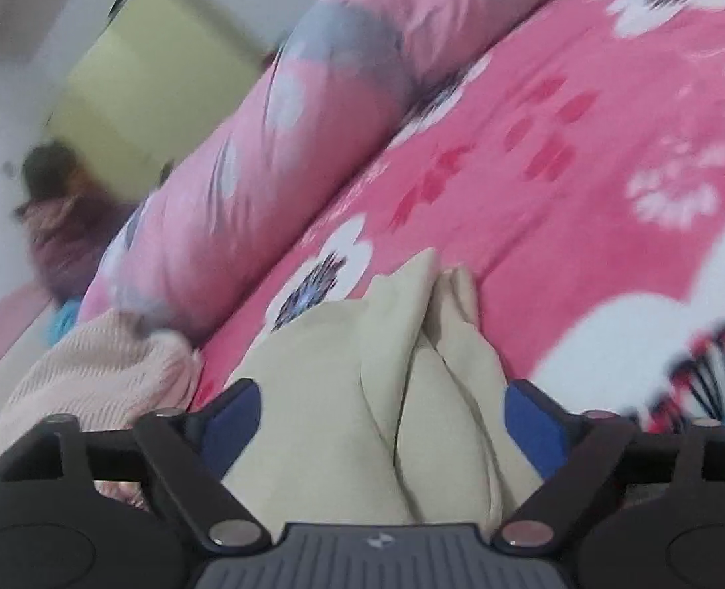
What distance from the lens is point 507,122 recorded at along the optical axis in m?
0.534

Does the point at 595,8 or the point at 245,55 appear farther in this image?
the point at 245,55

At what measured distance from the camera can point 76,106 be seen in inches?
87.85

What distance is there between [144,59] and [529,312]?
2440mm

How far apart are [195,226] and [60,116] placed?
7.235ft

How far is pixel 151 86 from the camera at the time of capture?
2.165 meters

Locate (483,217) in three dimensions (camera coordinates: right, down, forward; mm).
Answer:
(112, -72, 451)

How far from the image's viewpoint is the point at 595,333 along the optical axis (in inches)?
10.14

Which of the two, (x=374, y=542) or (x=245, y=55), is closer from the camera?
(x=374, y=542)

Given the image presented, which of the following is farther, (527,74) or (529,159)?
(527,74)

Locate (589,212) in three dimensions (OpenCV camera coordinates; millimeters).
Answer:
(162, -58, 326)

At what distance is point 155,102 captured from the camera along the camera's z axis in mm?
2208

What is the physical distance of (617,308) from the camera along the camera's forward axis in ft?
0.832

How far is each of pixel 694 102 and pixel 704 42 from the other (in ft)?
0.312

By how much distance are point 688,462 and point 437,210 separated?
477mm

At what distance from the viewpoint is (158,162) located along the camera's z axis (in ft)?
7.803

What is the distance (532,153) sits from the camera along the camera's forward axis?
44.8 cm

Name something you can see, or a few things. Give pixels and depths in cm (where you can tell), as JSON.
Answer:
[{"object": "yellow-green cupboard", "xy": [147, 54], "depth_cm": 207.8}, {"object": "person", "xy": [61, 220]}]
